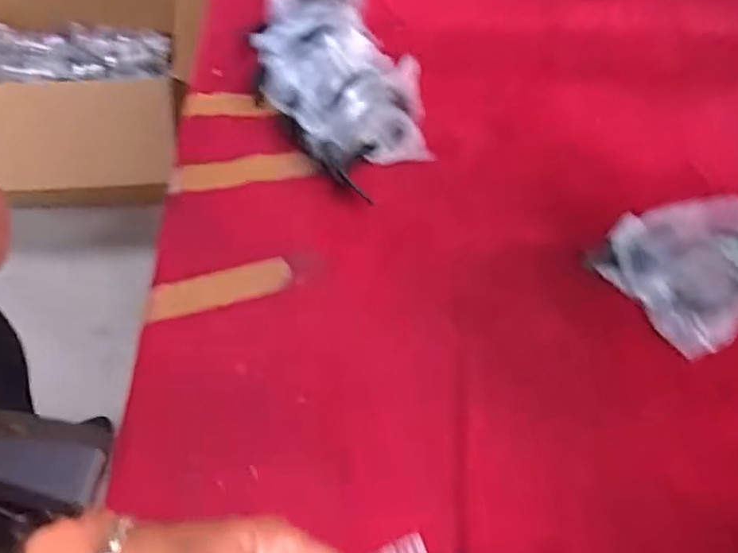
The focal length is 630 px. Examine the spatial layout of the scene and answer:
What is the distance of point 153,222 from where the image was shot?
1444 mm

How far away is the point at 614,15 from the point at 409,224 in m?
0.453

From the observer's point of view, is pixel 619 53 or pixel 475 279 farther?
pixel 619 53

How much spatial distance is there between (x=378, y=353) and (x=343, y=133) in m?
0.239

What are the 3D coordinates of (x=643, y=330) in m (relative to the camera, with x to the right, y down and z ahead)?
(0.243, 0.048, 0.586)

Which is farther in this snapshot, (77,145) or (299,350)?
(77,145)

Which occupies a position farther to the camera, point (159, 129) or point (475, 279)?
point (159, 129)

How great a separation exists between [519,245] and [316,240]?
0.666 ft

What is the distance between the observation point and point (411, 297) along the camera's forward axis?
588 mm

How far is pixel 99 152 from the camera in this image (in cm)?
126.7

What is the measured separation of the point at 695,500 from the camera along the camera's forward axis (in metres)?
0.495

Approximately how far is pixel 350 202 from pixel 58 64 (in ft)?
4.134

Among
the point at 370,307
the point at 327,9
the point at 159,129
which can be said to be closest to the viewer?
the point at 370,307

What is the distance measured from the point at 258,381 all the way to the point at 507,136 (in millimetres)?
393

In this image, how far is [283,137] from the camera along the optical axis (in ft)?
2.211

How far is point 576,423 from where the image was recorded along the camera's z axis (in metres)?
0.530

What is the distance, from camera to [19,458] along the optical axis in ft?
0.784

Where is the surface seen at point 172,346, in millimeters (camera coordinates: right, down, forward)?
(-173, 62, 541)

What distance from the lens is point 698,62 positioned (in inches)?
32.61

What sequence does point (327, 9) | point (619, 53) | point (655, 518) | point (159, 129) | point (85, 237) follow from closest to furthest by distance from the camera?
point (655, 518) → point (327, 9) → point (619, 53) → point (159, 129) → point (85, 237)

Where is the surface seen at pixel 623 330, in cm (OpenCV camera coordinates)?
(22.5, 4.8, 58.5)

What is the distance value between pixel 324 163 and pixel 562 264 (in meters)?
0.258

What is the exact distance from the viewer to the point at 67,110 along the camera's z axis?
1244 mm
